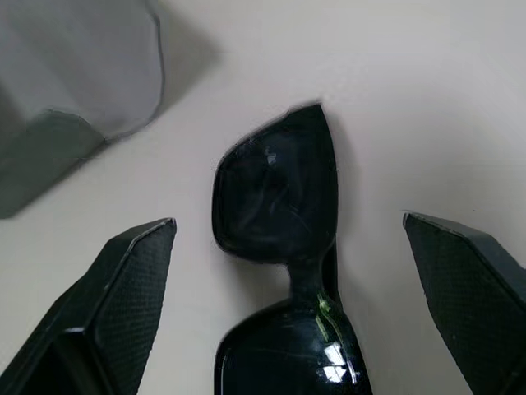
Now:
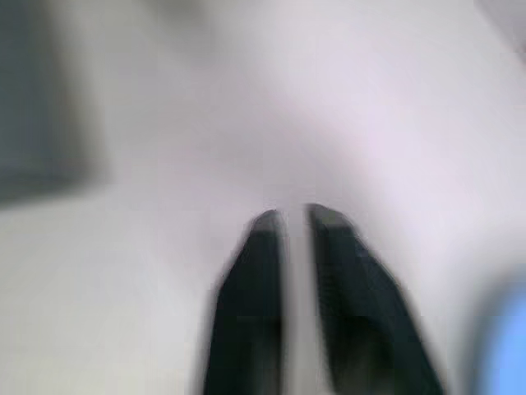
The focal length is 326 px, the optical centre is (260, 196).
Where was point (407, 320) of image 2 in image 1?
on the gripper
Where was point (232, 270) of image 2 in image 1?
on the gripper
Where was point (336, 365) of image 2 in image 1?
on the gripper
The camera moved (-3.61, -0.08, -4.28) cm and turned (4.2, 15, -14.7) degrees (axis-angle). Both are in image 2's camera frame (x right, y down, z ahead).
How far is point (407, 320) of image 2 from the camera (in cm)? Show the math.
In image 1: it moves with the camera, so can't triangulate
Depth by eye ≈ 6.0 cm
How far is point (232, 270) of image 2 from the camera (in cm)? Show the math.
In image 1: it moves with the camera, so can't triangulate
Depth by eye ≈ 6.7 cm
